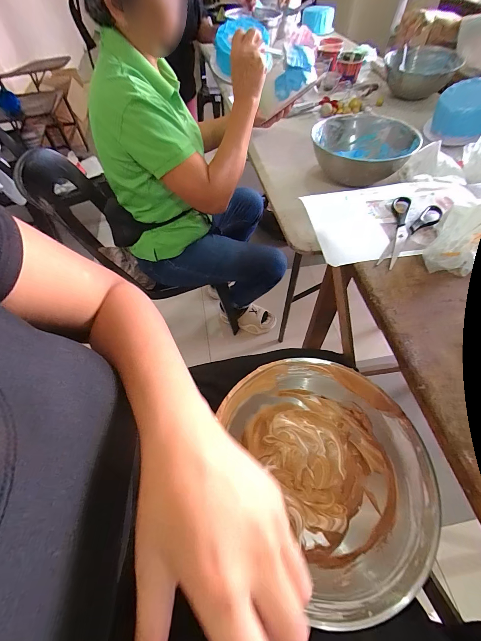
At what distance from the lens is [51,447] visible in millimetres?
158

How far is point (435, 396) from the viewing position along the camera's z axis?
27.8 centimetres

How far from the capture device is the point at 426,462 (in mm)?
308

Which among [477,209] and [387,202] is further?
[387,202]

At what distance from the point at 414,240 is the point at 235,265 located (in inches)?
20.88

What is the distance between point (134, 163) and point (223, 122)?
1.371 ft

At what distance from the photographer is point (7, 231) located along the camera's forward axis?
21.0 cm

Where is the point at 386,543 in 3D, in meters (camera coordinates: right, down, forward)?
(0.157, 0.240, 0.300)

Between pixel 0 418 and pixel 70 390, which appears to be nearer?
pixel 0 418

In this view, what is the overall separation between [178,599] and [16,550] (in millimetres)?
203

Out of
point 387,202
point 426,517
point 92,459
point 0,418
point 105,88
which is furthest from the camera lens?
point 105,88

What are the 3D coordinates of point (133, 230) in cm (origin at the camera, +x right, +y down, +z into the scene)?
(-32.3, -27.3, 84.6)

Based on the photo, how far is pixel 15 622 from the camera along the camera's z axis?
0.125m

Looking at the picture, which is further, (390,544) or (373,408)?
(373,408)

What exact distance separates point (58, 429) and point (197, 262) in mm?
728

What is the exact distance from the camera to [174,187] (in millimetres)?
652

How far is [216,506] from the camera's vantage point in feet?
0.494

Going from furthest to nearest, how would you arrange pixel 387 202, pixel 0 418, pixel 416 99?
pixel 416 99 > pixel 387 202 > pixel 0 418

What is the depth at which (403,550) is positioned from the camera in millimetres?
283

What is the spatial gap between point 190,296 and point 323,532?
120.2 centimetres

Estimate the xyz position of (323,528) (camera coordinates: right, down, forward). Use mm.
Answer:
(96, 241, 322)

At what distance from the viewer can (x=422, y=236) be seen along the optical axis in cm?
41.0

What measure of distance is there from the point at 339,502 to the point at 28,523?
33.5 cm
